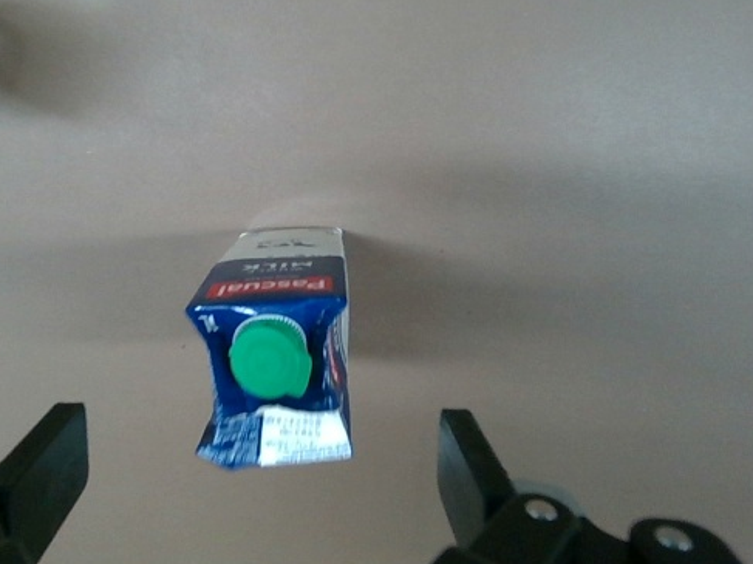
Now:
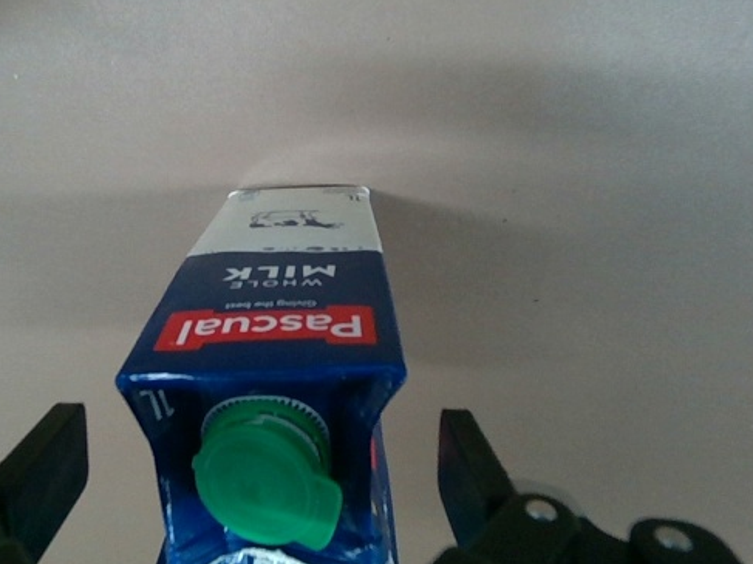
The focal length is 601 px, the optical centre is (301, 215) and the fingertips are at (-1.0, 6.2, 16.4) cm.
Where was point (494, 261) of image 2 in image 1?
[436, 282]
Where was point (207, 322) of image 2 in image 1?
[235, 285]
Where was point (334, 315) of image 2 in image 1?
[309, 280]
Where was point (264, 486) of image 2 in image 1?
[269, 363]
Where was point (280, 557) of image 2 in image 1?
[278, 411]
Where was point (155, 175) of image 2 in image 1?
[185, 222]
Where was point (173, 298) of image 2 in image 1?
[212, 278]
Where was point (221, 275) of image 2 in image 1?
[241, 268]
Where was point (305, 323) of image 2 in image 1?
[292, 283]
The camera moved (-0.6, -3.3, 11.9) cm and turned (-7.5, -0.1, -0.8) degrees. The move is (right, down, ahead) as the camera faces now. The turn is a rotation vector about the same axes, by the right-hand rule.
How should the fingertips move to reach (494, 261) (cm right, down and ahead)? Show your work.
Match in image 1: (436, 282)
Lens distortion: small
Corrected for the turn = (436, 282) rotated by (7.5, 0.1, 0.8) degrees = (436, 205)
Shift in x = 436 - 494 = -58 px
Pixels from centre = 436 - 301 = 135 px
Depth = (focal length · move right - pixels from centre · move ahead) / shift = (601 · (-0.6) - 135 · 11.9) / (-58) = (-360.6 - 1606.5) / (-58) = -1967.1 / (-58) = 33.9 cm
Right of the camera = (x - centre x) · depth / focal length = (494 - 301) · 33.9 / 601 = 10.9 cm
Down from the camera = (y - centre y) · depth / focal length = (261 - 215) · 33.9 / 601 = 2.6 cm
Offset = (right, down, depth) - fingertips = (10.9, 2.6, 33.9) - (-1.0, 6.2, 16.4) = (11.9, -3.6, 17.5) cm
Between the fingers? no
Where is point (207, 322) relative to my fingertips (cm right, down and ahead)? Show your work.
Match in image 1: (235, 285)
Lens distortion: small
Corrected for the turn = (235, 285) rotated by (7.5, 0.1, 0.8) degrees = (236, 205)
Shift in y = 205 - 322 = -117 px
Pixels from centre = 205 - 215 = -10 px
Depth = (focal length · move down - pixels from centre · move ahead) / shift = (601 · (-3.3) - (-10) · 11.9) / (-117) = (-1983.3 - (-119)) / (-117) = -1864.3 / (-117) = 15.9 cm
Right of the camera = (x - centre x) · depth / focal length = (207 - 301) · 15.9 / 601 = -2.5 cm
Down from the camera = (y - centre y) · depth / focal length = (322 - 215) · 15.9 / 601 = 2.8 cm
Offset = (right, down, depth) - fingertips = (-2.5, 2.8, 15.9) - (-1.0, 6.2, 16.4) = (-1.5, -3.4, -0.5) cm
Between the fingers? no
